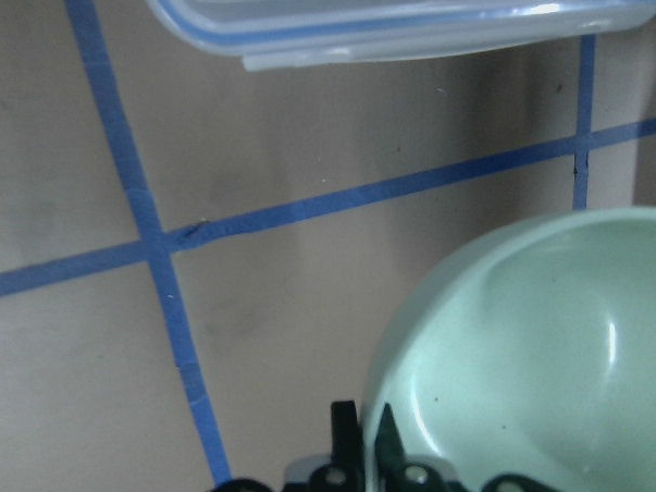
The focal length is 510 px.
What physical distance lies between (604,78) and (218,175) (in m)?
0.215

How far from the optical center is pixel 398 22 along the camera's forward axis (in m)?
0.148

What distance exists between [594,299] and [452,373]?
54 millimetres

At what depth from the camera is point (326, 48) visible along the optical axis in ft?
0.479

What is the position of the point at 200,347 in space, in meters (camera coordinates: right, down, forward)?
(-0.062, 0.050, 0.247)

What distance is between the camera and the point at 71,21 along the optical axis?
187 millimetres

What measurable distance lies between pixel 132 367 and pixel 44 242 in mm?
71

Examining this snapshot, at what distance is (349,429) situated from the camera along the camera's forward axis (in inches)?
5.45

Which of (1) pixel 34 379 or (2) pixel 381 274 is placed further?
(2) pixel 381 274

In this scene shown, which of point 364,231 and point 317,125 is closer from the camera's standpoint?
point 317,125

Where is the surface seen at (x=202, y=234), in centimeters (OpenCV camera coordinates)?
(-5.7, -0.5, 23.0)

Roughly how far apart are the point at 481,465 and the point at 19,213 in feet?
0.670

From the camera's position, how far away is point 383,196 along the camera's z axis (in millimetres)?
254

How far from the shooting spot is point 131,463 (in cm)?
25.5

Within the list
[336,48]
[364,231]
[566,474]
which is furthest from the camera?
[364,231]

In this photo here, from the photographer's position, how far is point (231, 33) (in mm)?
134

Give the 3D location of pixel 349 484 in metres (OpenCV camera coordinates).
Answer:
(0.005, 0.052, 0.110)

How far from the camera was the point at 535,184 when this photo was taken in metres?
0.285

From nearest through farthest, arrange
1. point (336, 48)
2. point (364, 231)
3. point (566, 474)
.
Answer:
point (336, 48)
point (566, 474)
point (364, 231)

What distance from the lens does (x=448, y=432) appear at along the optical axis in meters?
0.186

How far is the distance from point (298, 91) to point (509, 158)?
123 mm

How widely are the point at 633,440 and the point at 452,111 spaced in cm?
16.1

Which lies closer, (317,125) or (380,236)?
(317,125)
